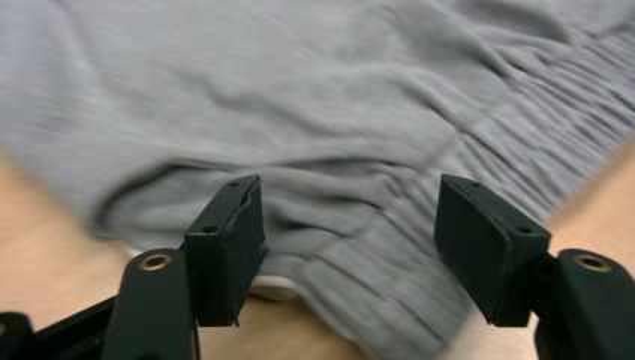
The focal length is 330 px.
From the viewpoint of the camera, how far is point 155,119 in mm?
125

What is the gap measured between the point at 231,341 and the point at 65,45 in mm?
150

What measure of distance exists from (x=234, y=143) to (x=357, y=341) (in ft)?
0.253

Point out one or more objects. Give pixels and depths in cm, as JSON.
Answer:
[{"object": "gathered grey cloth", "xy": [300, 98], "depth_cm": 12.9}]

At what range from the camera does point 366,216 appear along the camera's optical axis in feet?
0.327

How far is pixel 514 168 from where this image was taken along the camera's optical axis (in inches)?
4.52

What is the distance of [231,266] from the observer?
0.068 m

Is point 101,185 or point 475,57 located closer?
point 101,185

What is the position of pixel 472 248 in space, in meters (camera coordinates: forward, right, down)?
(0.079, 0.038, 0.016)

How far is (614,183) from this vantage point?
12.7 cm

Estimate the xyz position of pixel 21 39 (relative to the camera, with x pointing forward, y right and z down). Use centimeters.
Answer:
(14.5, -13.2, -6.3)

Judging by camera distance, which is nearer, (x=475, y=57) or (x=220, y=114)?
(x=220, y=114)

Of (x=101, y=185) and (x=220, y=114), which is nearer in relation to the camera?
(x=101, y=185)

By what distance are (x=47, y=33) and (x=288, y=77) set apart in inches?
4.57

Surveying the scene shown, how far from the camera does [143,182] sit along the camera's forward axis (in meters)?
0.105

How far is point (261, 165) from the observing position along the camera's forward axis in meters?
0.107

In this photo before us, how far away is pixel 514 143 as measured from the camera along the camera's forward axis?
0.122 m

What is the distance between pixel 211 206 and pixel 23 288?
0.068m
